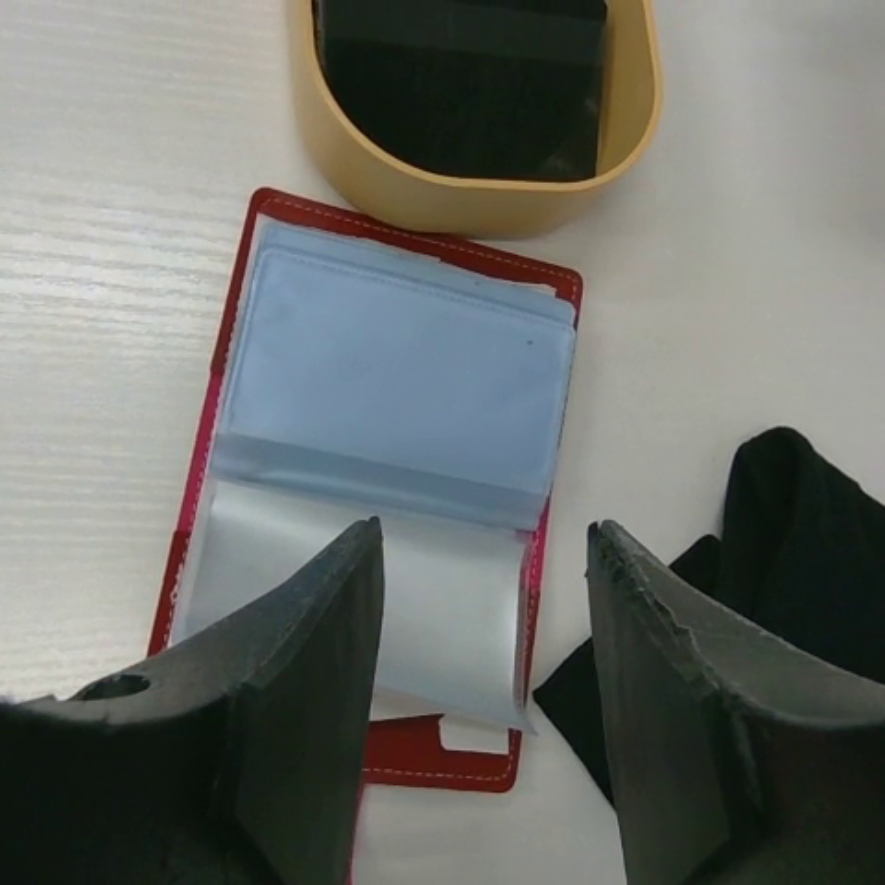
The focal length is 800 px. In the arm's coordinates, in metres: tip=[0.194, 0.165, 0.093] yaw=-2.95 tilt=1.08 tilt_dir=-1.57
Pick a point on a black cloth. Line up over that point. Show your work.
Black cloth: pixel (825, 566)
Spot straight below the gripper: (386, 547)
Error right in the image ≈ 0.135 m
Error up in the image ≈ -0.005 m
Image right, in the arm's axes = (cos(yaw), sin(yaw)) = (cos(-2.95), sin(-2.95)) = (-0.982, -0.190)
Image up, in the arm's axes = (-sin(yaw), cos(yaw)) = (0.190, -0.982)
Move = error right * image right + error up * image up = 0.135 * (-0.982, -0.190) + (-0.005) * (0.190, -0.982) = (-0.134, -0.021) m
New position = tip + move = (0.194, 0.165) + (-0.134, -0.021) = (0.060, 0.144) m
Length of the move = sqrt((-0.134)^2 + (-0.021)^2) = 0.136 m
Lined up already (within 0.02 m)? 0.136 >= 0.02, so no
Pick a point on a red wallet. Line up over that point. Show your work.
Red wallet: pixel (412, 760)
Spot straight below the gripper: (386, 547)
Error right in the image ≈ 0.009 m
Error up in the image ≈ -0.059 m
Image right, in the arm's axes = (cos(yaw), sin(yaw)) = (cos(-2.95), sin(-2.95)) = (-0.982, -0.190)
Image up, in the arm's axes = (-sin(yaw), cos(yaw)) = (0.190, -0.982)
Move = error right * image right + error up * image up = 0.009 * (-0.982, -0.190) + (-0.059) * (0.190, -0.982) = (-0.020, 0.056) m
New position = tip + move = (0.194, 0.165) + (-0.020, 0.056) = (0.174, 0.221) m
Length of the move = sqrt((-0.020)^2 + 0.056^2) = 0.059 m
Lined up already (within 0.02 m)? 0.059 >= 0.02, so no
